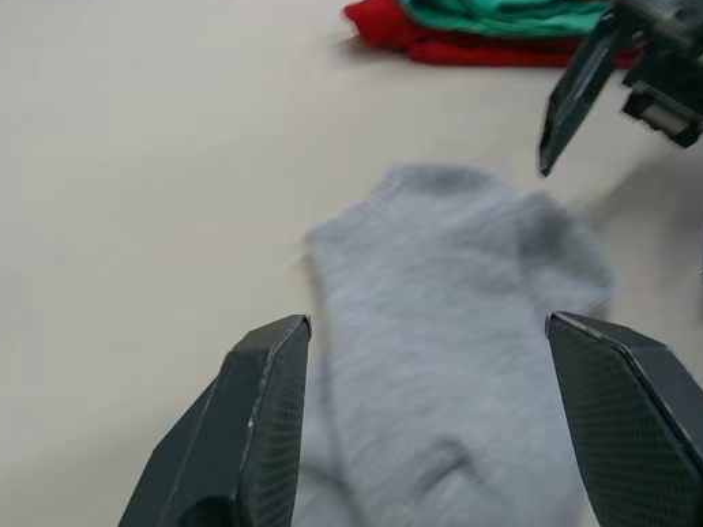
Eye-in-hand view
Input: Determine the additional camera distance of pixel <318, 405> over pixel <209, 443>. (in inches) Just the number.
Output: 4.5
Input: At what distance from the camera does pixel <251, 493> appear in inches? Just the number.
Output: 2.3
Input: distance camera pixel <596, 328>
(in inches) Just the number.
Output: 3.2
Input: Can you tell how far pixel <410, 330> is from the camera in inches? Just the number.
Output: 7.9
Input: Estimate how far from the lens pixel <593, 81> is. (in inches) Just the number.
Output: 8.9
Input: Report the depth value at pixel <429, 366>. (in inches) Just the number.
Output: 7.3
